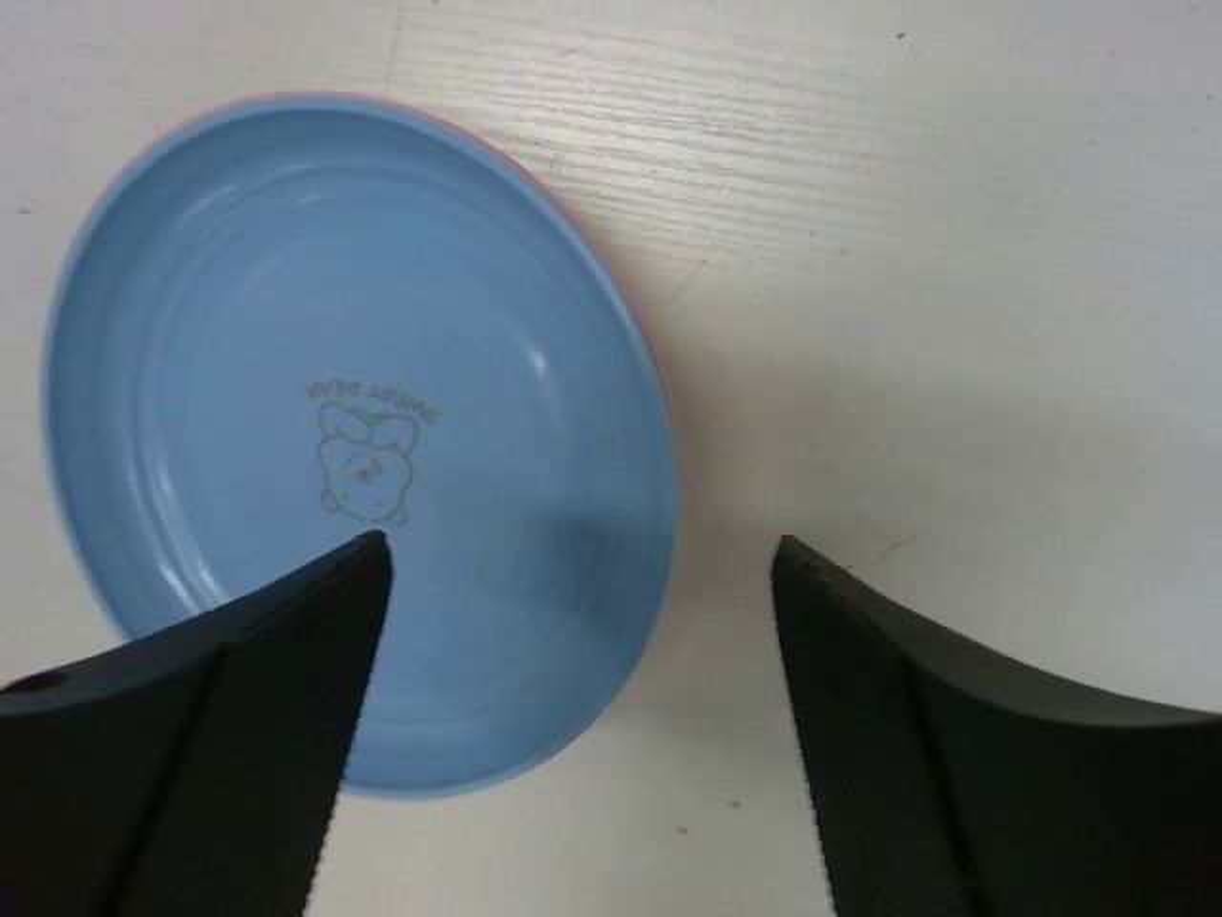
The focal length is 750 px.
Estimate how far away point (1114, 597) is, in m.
0.229
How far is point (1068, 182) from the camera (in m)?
0.205
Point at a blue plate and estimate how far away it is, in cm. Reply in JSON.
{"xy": [333, 325], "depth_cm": 23.1}
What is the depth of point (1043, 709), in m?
0.067
